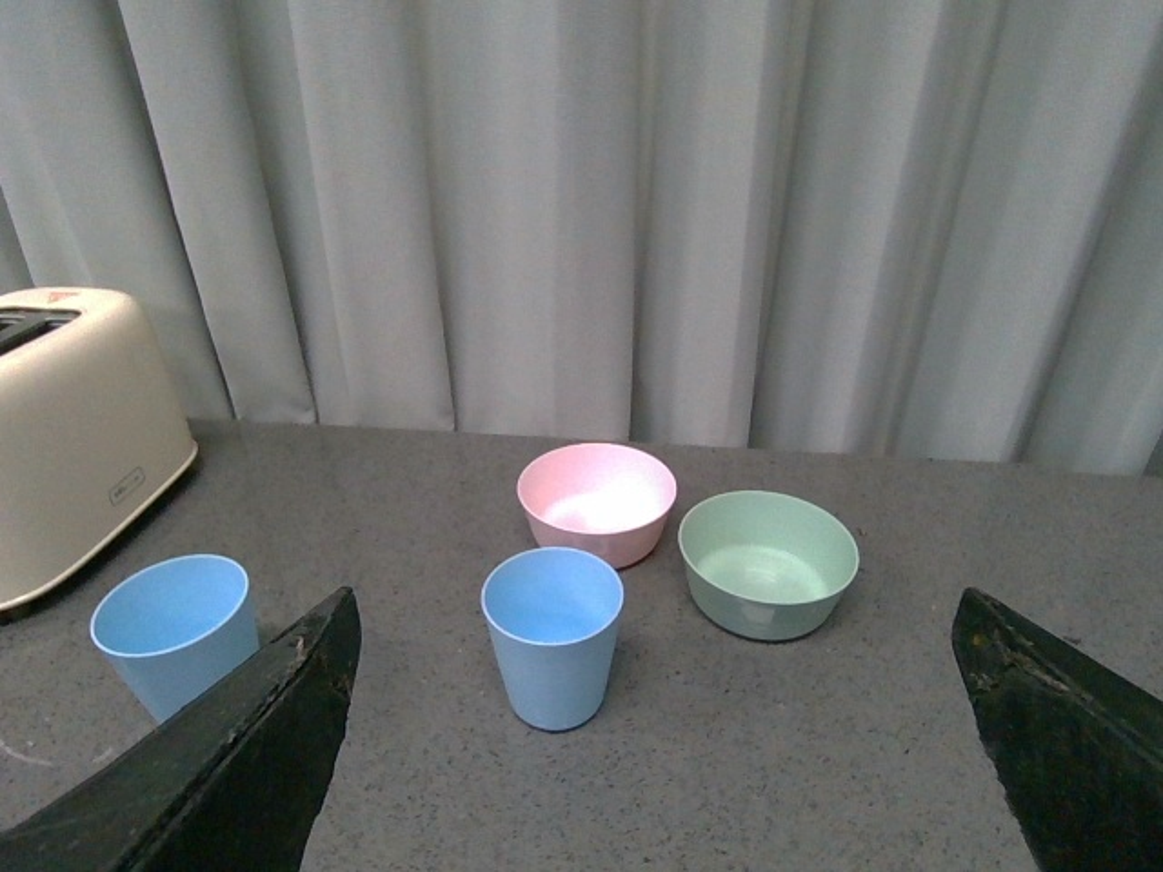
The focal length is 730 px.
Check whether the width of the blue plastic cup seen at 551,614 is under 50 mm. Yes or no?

No.

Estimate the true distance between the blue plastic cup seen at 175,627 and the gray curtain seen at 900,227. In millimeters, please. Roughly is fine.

Close to 591 mm.

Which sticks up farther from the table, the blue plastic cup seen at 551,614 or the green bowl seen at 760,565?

It's the blue plastic cup.

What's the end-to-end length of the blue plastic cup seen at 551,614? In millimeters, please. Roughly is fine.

Approximately 102 mm.

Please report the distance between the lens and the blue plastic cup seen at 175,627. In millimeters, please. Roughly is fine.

412 mm or so.

